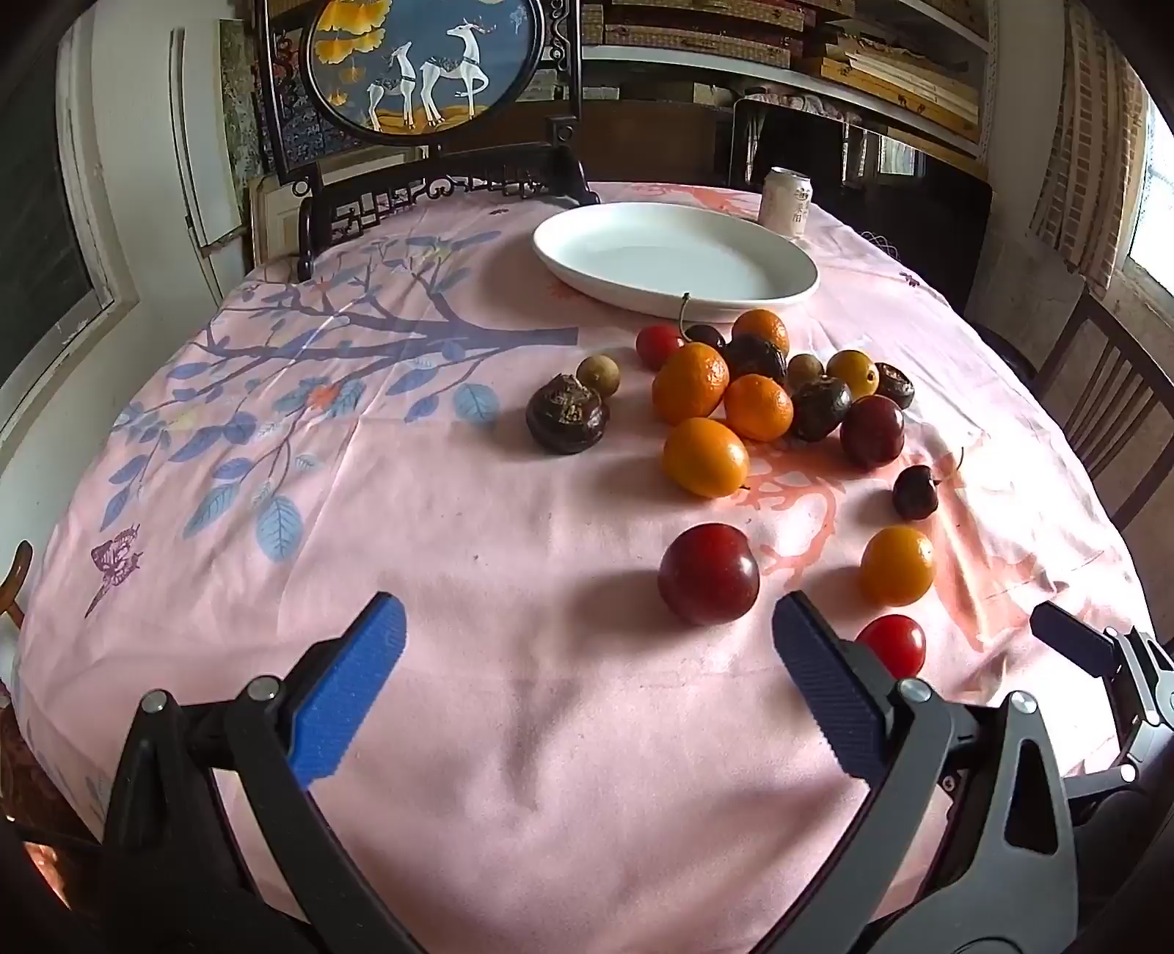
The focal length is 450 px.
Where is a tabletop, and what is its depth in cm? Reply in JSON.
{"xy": [478, 698], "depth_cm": 14.4}
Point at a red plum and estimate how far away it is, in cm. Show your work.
Position in the image: (709, 573)
Edges: (657, 582), (758, 567)
Size in the image = √((758 − 657)² + (582 − 567)²) = 102 px
Actual size ≈ 3.7 cm
Distance from the camera = focal length × actual size ÷ size in the image = 450 × 3.7 ÷ 102 = 16.3 cm
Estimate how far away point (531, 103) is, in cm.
93.8
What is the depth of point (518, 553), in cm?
18.7
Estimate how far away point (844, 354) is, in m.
0.249
